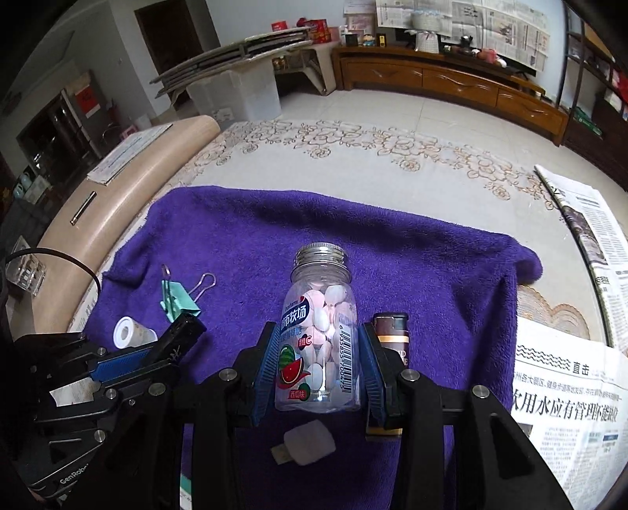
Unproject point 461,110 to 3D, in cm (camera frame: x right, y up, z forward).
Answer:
(98.4, 108.6, 118.3)

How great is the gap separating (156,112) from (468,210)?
374.5cm

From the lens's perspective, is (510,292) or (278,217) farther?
(278,217)

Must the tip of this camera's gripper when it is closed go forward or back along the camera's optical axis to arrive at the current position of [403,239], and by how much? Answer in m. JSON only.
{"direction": "forward", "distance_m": 0.033}

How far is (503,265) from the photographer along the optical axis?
0.401ft

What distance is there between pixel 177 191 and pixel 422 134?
32.2 cm

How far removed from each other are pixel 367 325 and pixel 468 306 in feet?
0.278

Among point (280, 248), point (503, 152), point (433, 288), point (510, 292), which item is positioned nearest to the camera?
point (510, 292)

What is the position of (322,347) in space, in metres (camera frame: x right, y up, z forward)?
(0.001, -0.030, 0.088)

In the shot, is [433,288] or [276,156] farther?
[276,156]

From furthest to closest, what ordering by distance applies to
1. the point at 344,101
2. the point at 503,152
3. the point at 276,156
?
the point at 344,101 → the point at 503,152 → the point at 276,156

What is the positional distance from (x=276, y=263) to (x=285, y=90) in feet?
7.047

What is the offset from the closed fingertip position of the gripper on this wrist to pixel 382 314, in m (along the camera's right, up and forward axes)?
(0.039, 0.007, 0.015)

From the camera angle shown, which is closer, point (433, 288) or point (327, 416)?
point (327, 416)

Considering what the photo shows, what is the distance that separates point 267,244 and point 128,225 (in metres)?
0.267

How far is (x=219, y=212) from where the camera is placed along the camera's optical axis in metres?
0.215

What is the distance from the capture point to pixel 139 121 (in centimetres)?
220.1

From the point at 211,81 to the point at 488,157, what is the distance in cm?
139.2

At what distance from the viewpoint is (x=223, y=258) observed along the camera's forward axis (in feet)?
0.661

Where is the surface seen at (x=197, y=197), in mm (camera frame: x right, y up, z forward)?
(-125, 72, 218)

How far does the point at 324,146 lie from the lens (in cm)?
28.6

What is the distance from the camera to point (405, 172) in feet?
0.777

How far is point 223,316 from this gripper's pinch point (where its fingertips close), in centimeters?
8.5

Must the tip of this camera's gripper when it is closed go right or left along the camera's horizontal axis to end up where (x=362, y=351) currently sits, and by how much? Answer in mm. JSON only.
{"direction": "right", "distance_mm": 18}

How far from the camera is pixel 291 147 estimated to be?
0.299 metres

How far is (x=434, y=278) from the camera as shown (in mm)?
159

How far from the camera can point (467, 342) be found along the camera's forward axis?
132 millimetres
